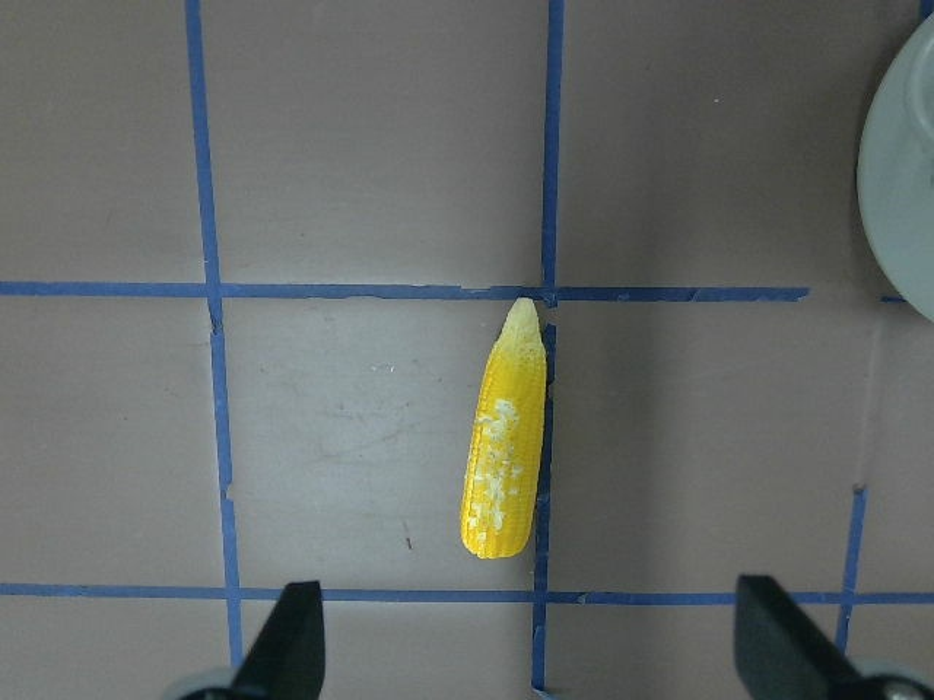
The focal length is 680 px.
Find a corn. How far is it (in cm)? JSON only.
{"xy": [501, 477], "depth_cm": 44.1}
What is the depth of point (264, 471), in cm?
50.1
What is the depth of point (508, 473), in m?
0.44
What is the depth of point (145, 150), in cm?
45.3
